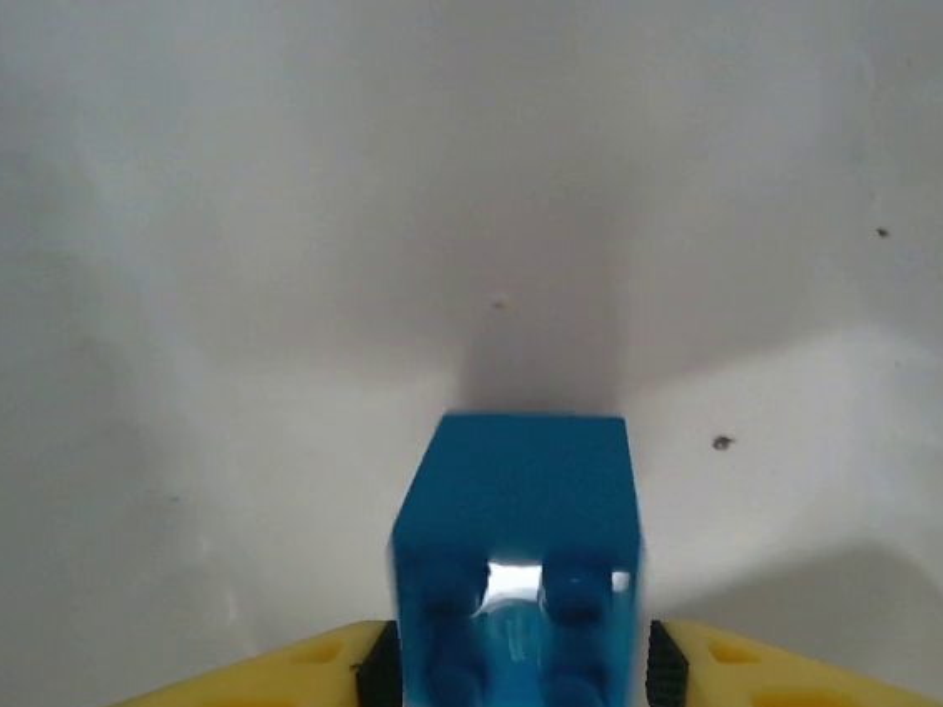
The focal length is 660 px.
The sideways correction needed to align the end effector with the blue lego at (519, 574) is 0.1 cm to the left.
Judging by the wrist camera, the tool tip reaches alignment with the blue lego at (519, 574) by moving up.
